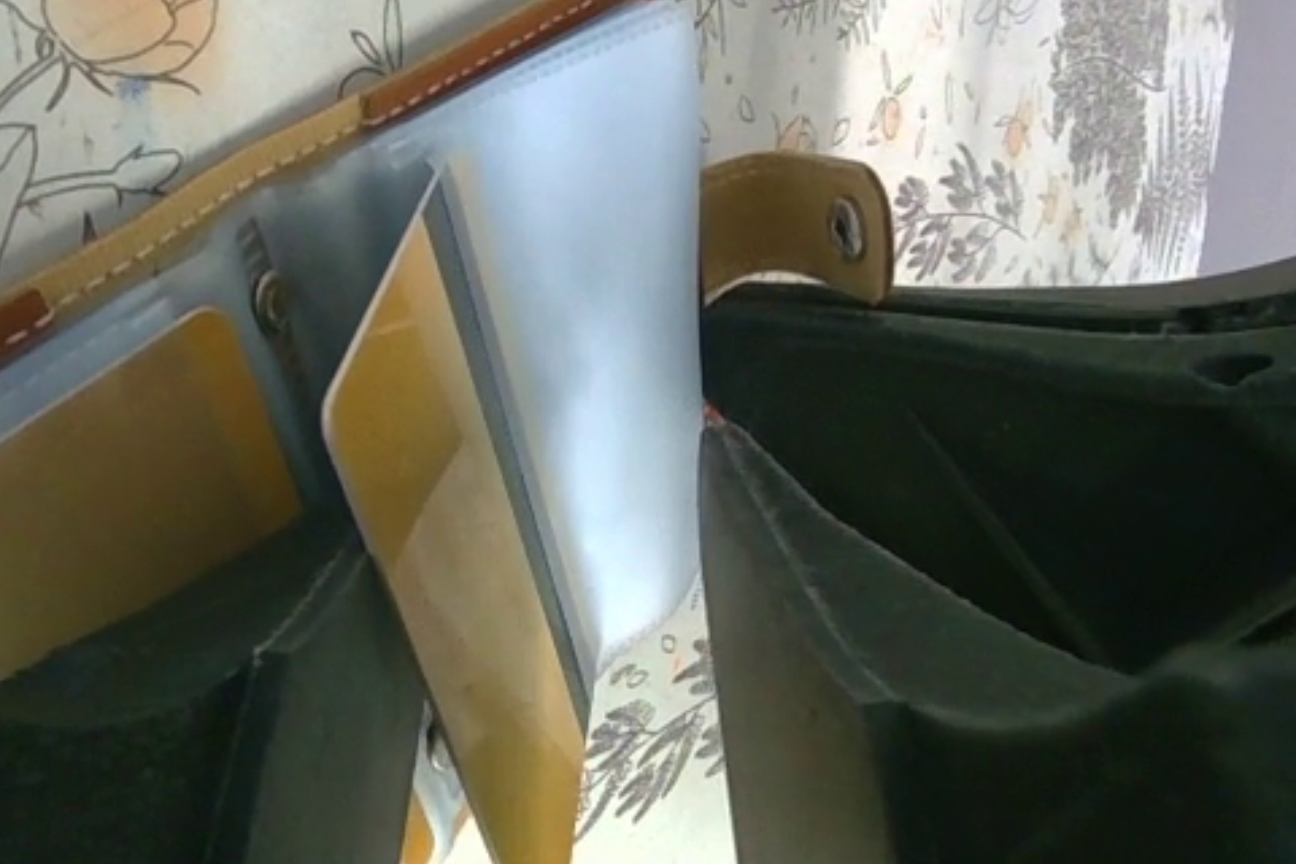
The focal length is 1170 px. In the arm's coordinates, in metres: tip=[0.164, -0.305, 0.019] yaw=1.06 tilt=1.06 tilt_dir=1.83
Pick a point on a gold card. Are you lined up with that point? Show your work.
Gold card: at (136, 487)
Spot straight below the gripper: (534, 438)
Gap right in the image ≈ -0.055 m
Gap up in the image ≈ 0.010 m (measured in the arm's xy plane; from this camera angle, the point appears below the landing spot)
Image right, in the arm's axes = (cos(yaw), sin(yaw)) = (cos(1.06), sin(1.06)) = (0.489, 0.872)
Image up, in the arm's axes = (-sin(yaw), cos(yaw)) = (-0.872, 0.489)
Move = gap right * image right + gap up * image up = -0.055 * (0.489, 0.872) + 0.010 * (-0.872, 0.489) = (-0.036, -0.043) m
Goal = tip + move = (0.164, -0.305) + (-0.036, -0.043) = (0.128, -0.348) m
Length of the move = sqrt((-0.036)^2 + (-0.043)^2) = 0.056 m
Lined up (within 0.02 m)? 0.056 >= 0.02, so no
